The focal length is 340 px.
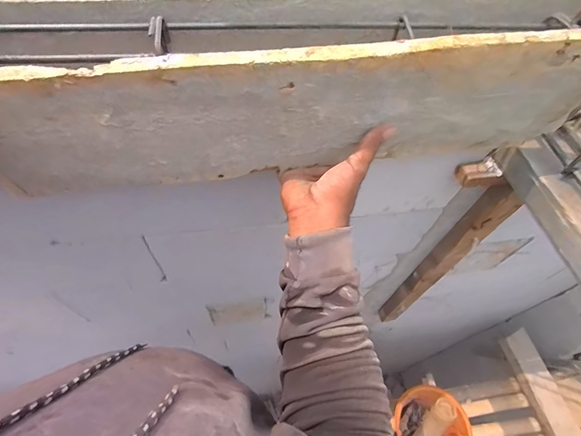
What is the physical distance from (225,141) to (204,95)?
0.067 meters

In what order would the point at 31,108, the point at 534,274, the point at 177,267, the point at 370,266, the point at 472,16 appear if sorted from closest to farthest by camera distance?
the point at 31,108 < the point at 472,16 < the point at 177,267 < the point at 370,266 < the point at 534,274

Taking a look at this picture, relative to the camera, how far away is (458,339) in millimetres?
2331

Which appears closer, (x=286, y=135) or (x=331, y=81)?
(x=331, y=81)

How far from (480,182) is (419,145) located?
0.623 feet

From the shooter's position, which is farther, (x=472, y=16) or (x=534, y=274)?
(x=534, y=274)

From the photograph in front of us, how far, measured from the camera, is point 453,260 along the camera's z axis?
2.758 ft

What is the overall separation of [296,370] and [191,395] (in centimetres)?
11.2

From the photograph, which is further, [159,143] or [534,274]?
[534,274]

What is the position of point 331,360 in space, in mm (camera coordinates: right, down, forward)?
(42, 146, 350)

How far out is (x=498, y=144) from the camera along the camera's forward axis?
479 millimetres

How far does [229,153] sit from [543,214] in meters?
0.448

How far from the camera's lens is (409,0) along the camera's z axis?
1.378ft

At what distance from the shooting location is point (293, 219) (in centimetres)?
38.2

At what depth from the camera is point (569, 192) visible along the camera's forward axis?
46.8 centimetres

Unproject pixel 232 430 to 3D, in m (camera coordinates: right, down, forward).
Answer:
(-0.046, 0.168, 0.271)

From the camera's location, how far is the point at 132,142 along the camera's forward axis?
360 mm

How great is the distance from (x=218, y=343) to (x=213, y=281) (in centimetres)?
53.9

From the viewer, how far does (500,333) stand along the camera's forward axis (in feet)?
6.212

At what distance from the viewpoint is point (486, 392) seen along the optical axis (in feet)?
4.571

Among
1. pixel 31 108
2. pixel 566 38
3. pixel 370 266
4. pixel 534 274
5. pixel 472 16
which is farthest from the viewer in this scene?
pixel 534 274

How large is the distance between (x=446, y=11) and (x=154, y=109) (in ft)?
1.243

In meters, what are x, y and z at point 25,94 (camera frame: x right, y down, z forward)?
(-0.226, -0.105, 0.292)
